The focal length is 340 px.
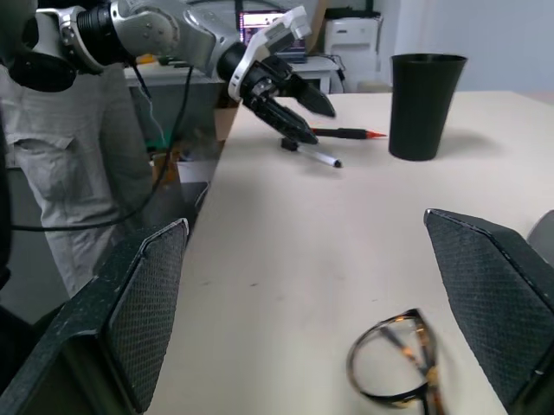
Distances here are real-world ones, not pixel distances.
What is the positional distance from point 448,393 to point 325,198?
0.207 meters

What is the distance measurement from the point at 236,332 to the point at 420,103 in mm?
317

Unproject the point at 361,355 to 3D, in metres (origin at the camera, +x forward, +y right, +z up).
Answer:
(0.187, 0.047, -0.083)

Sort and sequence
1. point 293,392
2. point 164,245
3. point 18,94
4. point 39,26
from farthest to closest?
point 18,94
point 39,26
point 293,392
point 164,245

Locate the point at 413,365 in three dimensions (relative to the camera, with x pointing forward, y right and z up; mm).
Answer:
(181, 73, -85)

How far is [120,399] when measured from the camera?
2.45 inches

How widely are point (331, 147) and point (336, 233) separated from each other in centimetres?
20.4

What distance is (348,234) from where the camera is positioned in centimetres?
28.9

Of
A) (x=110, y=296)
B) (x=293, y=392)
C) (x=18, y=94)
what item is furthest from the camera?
(x=18, y=94)

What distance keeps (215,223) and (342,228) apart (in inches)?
4.47

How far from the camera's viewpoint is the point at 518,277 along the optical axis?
2.53 inches

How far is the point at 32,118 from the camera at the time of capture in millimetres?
802

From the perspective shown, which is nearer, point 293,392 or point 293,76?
point 293,392

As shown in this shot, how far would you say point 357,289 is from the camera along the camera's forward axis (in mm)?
233

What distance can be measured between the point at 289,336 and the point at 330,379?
35mm

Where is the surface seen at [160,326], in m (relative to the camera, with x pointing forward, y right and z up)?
(0.075, -0.026, -0.027)

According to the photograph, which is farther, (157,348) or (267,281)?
(267,281)

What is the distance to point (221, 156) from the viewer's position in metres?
0.449

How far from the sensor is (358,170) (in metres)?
0.399

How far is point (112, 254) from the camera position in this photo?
7.2 centimetres

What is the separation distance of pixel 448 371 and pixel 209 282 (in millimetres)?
156

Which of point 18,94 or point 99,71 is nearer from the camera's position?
point 99,71

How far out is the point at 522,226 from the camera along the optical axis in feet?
0.941
